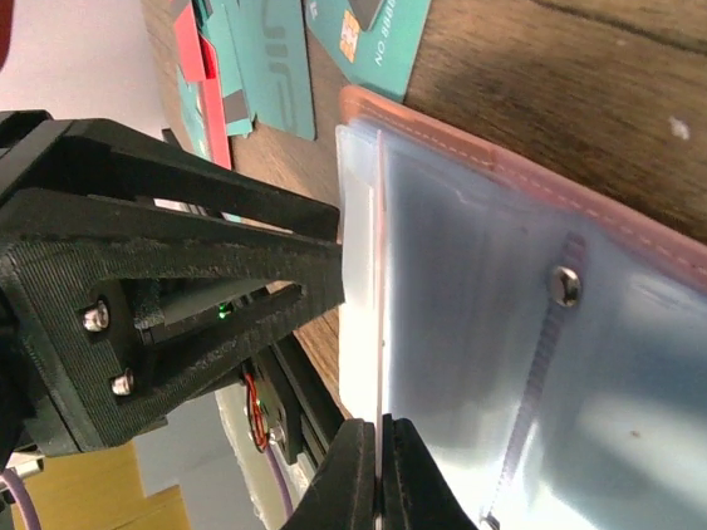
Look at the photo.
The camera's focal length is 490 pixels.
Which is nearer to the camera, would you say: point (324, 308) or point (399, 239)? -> point (399, 239)
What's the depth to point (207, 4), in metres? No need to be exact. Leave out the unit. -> 0.23
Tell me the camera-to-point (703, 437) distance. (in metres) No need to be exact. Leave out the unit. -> 0.06
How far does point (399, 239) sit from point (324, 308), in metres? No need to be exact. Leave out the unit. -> 0.03
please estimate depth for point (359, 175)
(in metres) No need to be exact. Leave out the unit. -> 0.12
